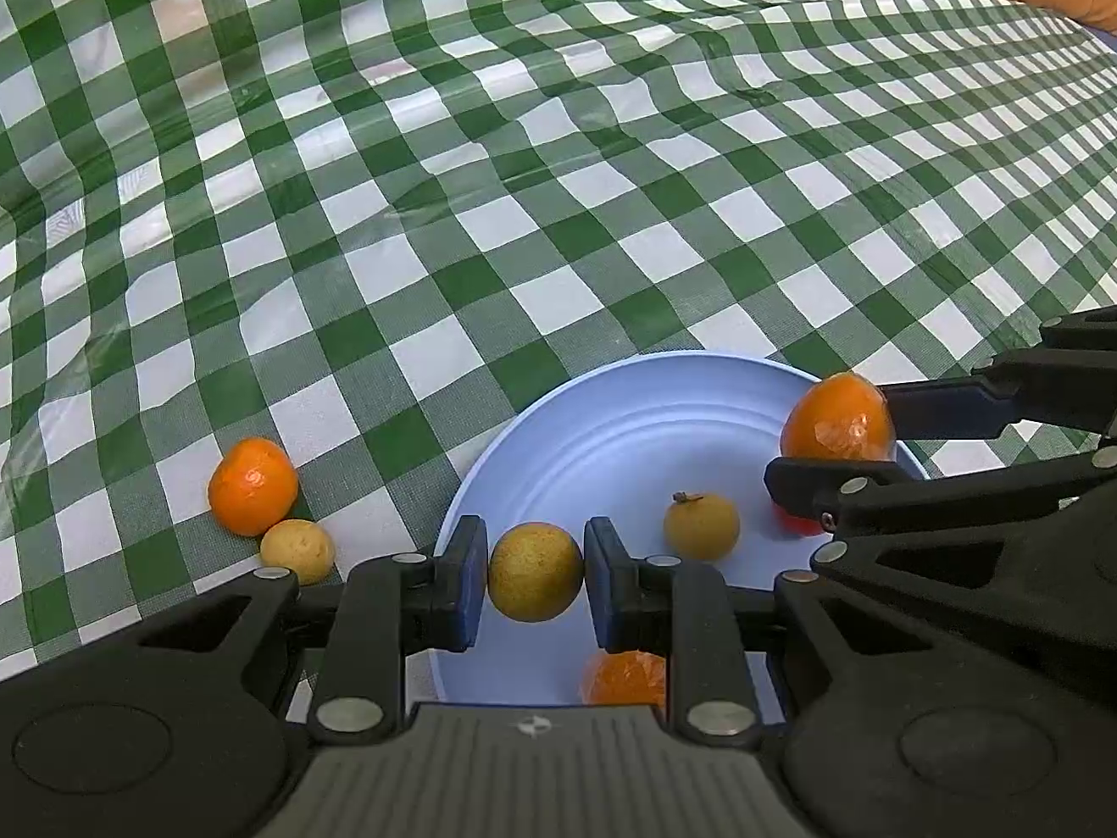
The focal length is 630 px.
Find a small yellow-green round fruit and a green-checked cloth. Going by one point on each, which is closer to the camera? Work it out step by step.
Small yellow-green round fruit: pixel (535, 580), depth ≈ 13.5 cm
Green-checked cloth: pixel (332, 136), depth ≈ 35.0 cm
Comparison: 13.5 < 35.0
Closer to the camera: small yellow-green round fruit
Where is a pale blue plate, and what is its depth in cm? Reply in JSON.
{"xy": [638, 430], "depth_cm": 25.0}
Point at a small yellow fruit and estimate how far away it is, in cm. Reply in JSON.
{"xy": [299, 546], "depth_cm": 21.7}
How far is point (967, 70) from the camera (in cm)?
45.9
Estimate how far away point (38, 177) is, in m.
0.312
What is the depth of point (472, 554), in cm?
12.2
